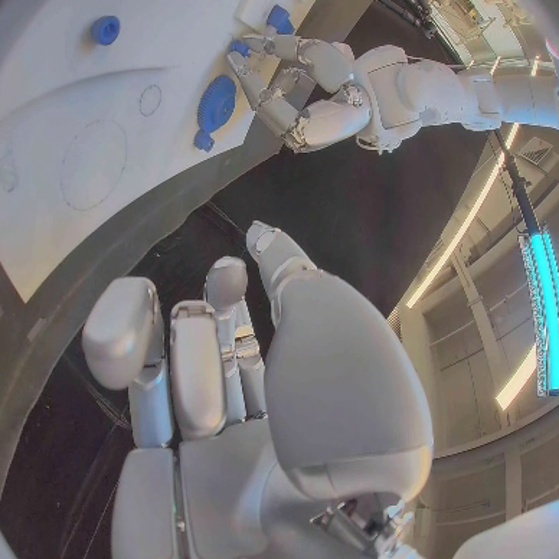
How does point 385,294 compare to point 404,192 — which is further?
point 385,294

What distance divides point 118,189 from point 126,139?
0.142 ft

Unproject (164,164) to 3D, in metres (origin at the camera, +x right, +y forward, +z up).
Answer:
(-0.134, 0.195, 0.111)

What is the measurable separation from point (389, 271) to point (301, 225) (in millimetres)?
572

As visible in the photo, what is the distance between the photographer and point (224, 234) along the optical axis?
0.855 meters

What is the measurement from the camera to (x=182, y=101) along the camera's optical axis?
15.7 cm

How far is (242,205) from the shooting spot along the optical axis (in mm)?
922

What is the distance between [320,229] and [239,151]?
2.166ft

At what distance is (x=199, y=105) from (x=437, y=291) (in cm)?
314.3

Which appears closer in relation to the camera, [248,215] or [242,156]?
[242,156]

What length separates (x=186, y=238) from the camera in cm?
69.8

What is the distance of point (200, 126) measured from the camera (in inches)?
7.94

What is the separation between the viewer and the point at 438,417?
1.521 metres

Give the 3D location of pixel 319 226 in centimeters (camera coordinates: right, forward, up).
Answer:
(20.3, 98.6, 21.9)

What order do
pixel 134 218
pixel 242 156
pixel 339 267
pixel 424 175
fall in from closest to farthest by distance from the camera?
pixel 134 218
pixel 242 156
pixel 424 175
pixel 339 267

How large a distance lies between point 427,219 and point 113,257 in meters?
1.214

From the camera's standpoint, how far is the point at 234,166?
432 millimetres

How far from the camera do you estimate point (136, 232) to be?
0.221m

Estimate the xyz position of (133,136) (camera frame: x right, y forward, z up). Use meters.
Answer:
(-0.128, 0.128, 0.105)

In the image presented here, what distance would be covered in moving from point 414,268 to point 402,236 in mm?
208

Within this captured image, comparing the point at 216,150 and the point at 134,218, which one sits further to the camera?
the point at 216,150

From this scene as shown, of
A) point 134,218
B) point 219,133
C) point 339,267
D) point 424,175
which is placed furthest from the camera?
point 339,267

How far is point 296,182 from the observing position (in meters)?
0.874
